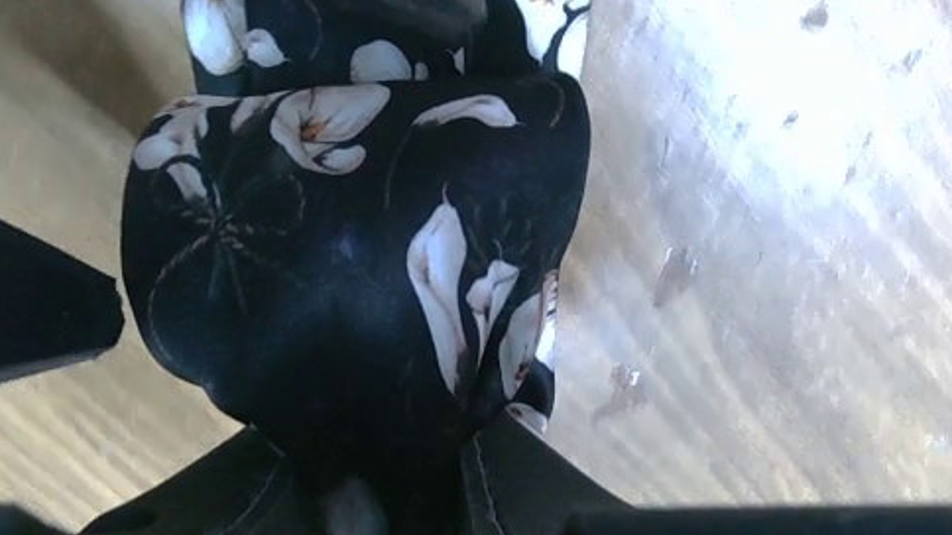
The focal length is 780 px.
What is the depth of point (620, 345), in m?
0.153
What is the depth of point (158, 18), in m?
0.132
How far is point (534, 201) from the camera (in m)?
0.094
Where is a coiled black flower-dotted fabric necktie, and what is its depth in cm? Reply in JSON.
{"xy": [349, 217], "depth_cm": 8.8}
